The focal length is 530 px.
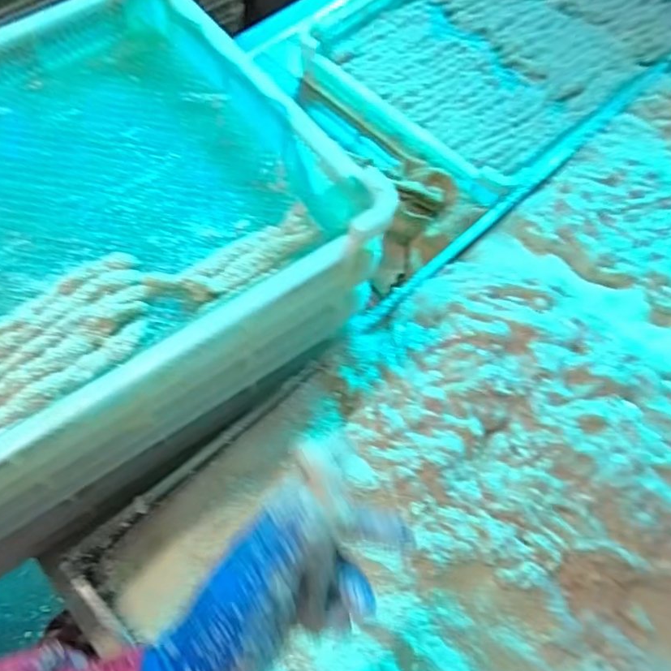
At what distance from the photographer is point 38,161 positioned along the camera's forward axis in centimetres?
48.7

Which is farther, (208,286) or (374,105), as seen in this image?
(374,105)

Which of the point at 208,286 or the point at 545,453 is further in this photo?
the point at 545,453

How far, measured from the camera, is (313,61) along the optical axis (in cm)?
83.1

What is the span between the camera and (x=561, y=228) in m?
0.653

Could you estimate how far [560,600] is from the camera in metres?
0.447

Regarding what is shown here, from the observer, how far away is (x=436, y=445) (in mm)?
492

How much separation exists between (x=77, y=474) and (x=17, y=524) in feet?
0.223

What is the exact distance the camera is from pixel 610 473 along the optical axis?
1.561 ft

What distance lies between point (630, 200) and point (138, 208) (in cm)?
53.1

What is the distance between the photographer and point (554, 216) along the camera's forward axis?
2.185ft

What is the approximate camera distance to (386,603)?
1.486 ft

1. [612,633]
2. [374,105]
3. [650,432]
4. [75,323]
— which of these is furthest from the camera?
[374,105]

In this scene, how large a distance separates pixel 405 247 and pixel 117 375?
41.8 cm

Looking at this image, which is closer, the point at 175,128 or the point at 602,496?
the point at 602,496

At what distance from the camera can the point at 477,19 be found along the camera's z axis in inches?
37.15

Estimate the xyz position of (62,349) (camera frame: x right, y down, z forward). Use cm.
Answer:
(-20.9, 1.2, 38.3)

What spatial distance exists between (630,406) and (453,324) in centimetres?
17.3

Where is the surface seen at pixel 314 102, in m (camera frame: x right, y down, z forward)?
(-0.039, -0.323, 0.828)

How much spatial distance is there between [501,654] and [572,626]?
63 millimetres

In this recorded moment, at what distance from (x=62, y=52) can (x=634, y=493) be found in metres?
0.675

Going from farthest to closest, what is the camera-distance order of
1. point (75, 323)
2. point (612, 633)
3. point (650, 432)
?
point (650, 432) → point (612, 633) → point (75, 323)

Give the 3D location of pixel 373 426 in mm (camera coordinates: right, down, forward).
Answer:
(34, 92, 511)
